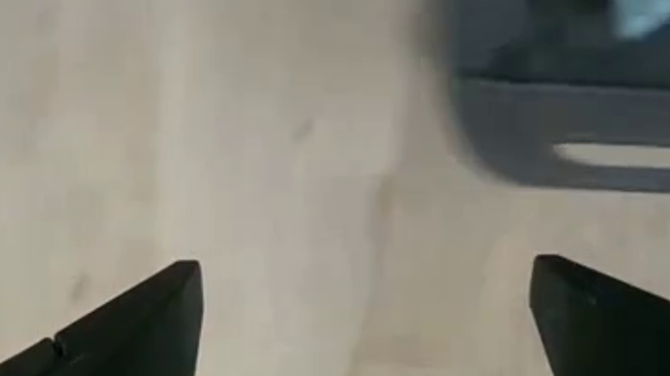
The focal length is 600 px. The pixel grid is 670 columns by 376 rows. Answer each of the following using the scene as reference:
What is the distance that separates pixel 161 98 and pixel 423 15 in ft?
0.33

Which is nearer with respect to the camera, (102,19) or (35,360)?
(35,360)

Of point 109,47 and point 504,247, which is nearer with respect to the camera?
point 109,47

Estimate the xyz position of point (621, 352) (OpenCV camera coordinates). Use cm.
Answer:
(3.8, 2.2, 8.2)

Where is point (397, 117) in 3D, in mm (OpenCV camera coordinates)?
(23, -27, 226)

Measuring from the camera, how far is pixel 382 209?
0.24 m

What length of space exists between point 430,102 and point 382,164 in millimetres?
30

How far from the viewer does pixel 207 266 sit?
0.25 metres

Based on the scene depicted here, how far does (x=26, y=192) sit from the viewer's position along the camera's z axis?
22.9 centimetres

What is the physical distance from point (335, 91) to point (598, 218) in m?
0.12

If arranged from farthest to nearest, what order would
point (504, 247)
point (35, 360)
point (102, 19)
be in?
point (504, 247), point (102, 19), point (35, 360)

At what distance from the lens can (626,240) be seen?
25.3 cm

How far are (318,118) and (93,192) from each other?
3.67 inches

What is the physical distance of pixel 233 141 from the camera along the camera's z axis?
0.23m

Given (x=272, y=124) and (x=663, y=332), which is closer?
(x=663, y=332)

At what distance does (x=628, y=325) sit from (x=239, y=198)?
17.4 centimetres

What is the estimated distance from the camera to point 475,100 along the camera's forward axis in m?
0.23

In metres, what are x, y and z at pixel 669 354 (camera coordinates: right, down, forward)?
(0.040, 0.020, 0.073)

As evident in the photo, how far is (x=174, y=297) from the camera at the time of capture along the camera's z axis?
88mm

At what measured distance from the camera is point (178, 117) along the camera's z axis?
0.22 metres

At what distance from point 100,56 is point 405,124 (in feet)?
0.38

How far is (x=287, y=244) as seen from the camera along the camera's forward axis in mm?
245

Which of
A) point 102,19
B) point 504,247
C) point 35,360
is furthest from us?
point 504,247
